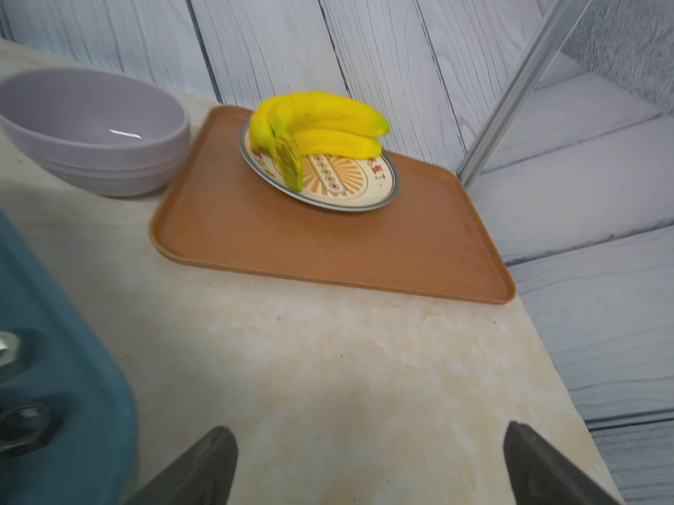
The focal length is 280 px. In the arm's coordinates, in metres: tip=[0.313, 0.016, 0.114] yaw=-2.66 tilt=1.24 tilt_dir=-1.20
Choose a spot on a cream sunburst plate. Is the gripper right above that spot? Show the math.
Cream sunburst plate: pixel (348, 184)
Spot straight below the gripper: (317, 486)
Error right in the picture ≈ -0.005 m, ignoring height (the point only appears right of the landing spot because of the viewpoint)
Error up in the picture ≈ 0.282 m
Picture right, in the arm's axes = (cos(yaw), sin(yaw)) = (cos(-2.66), sin(-2.66)) = (-0.886, -0.463)
Picture up, in the arm's axes = (-sin(yaw), cos(yaw)) = (0.463, -0.886)
Move = error right × picture right + error up × picture up = -0.005 × (-0.886, -0.463) + 0.282 × (0.463, -0.886) = (0.135, -0.248) m
Goal = tip + move = (0.313, 0.016) + (0.135, -0.248) = (0.448, -0.232) m
Distance to move = √(0.135² + (-0.248)²) = 0.282 m
Lined up (within 0.02 m)? 0.282 ≥ 0.02, so no
